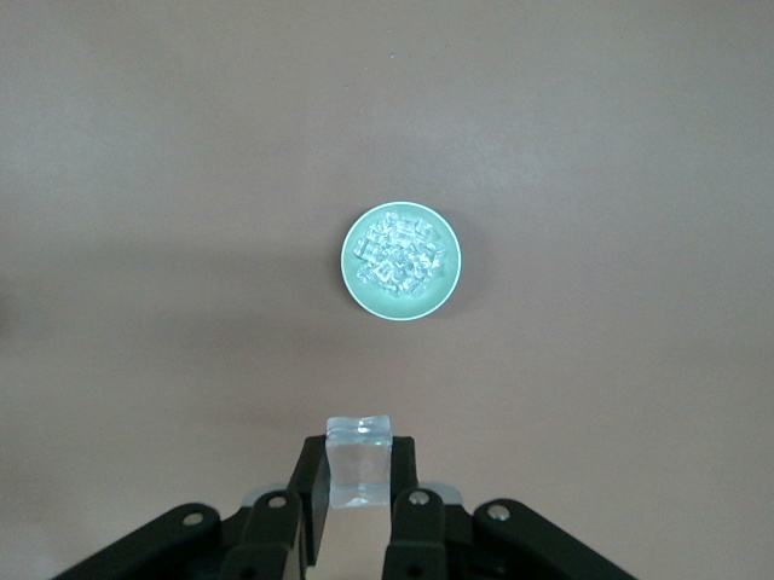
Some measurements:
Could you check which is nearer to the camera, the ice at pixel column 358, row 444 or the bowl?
That would be the ice.
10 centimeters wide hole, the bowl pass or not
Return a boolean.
false
